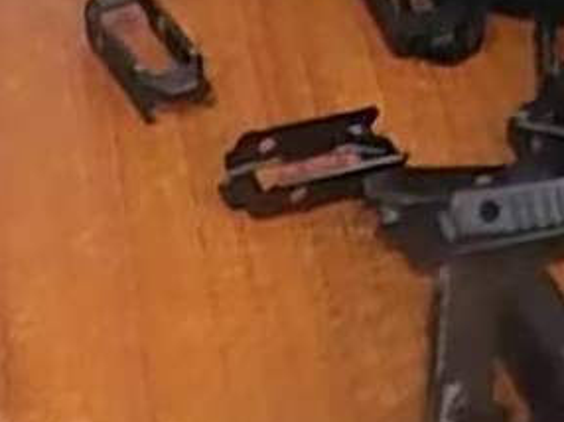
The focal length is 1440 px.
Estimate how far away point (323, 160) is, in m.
0.387
